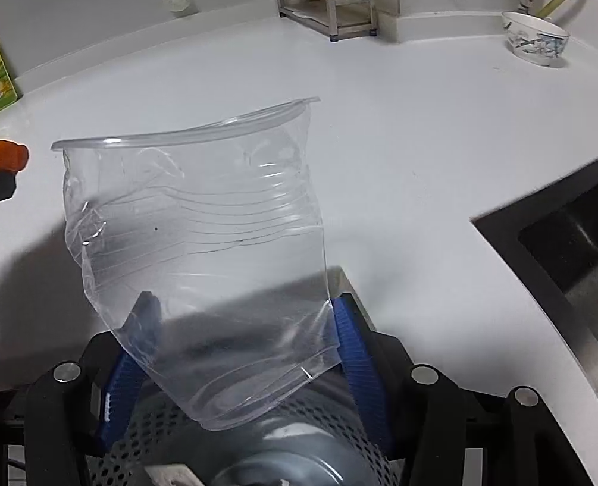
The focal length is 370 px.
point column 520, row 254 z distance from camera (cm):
20.1
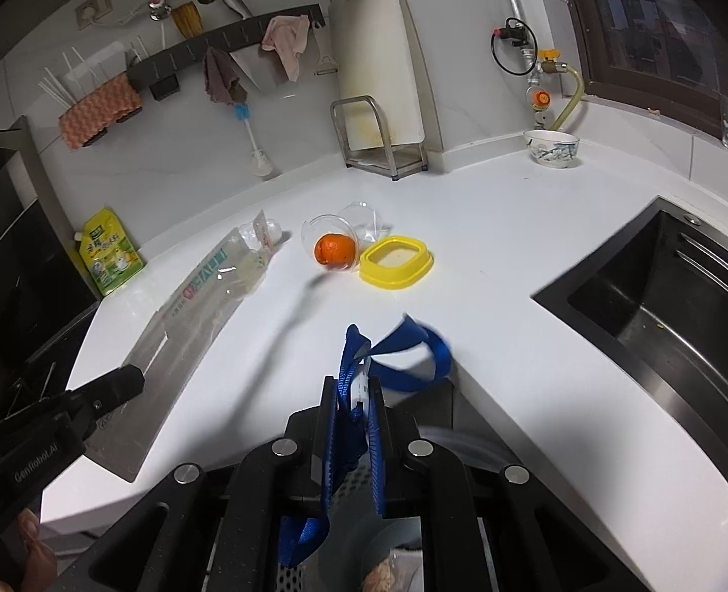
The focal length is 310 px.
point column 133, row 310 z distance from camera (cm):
42.5
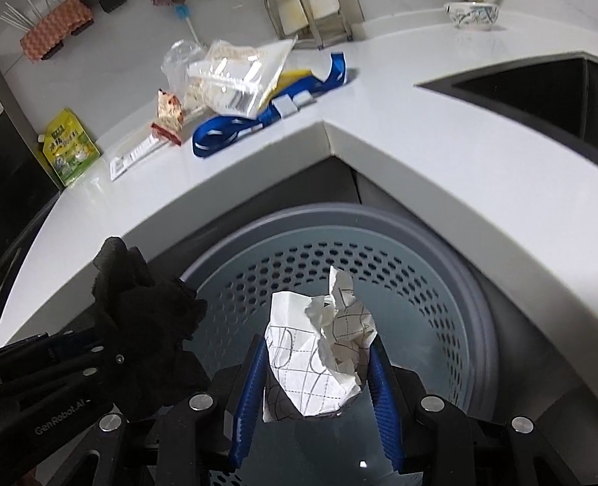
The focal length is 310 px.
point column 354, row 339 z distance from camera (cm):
10.6
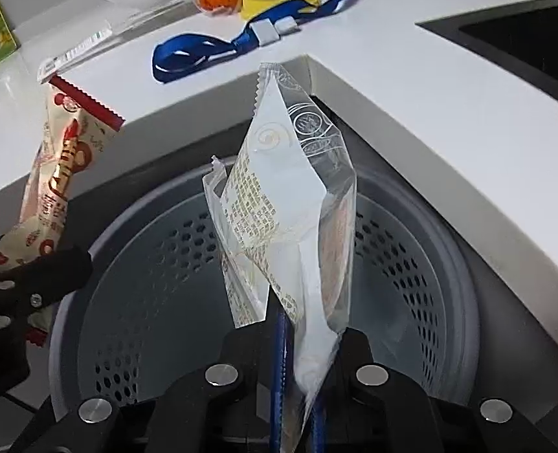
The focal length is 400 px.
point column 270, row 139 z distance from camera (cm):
14.7
